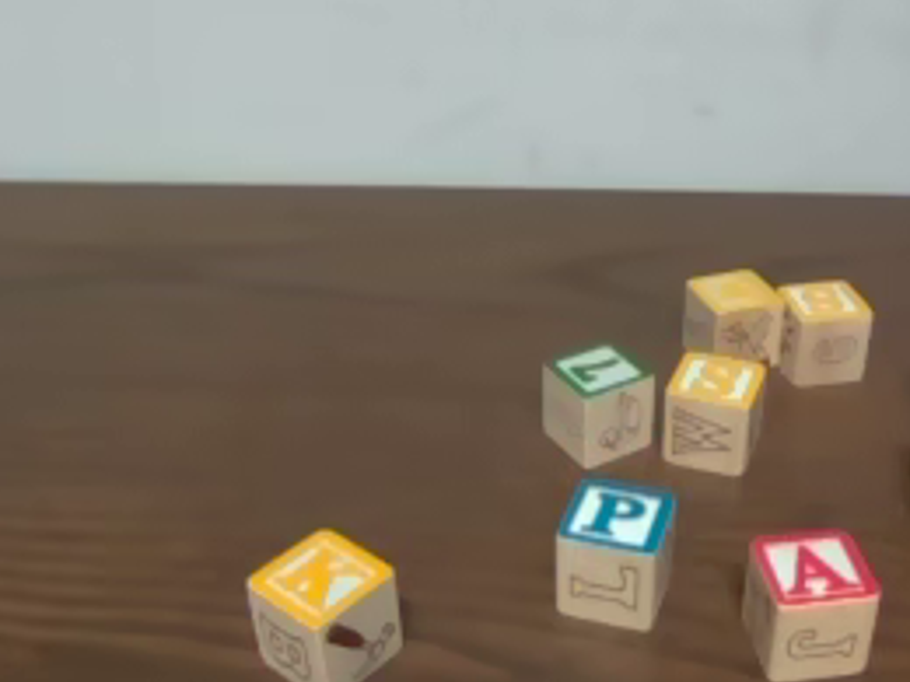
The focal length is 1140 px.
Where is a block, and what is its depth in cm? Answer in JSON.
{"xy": [323, 589], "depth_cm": 31.0}
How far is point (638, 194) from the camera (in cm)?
61.5
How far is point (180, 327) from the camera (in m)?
0.49
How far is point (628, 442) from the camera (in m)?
0.41
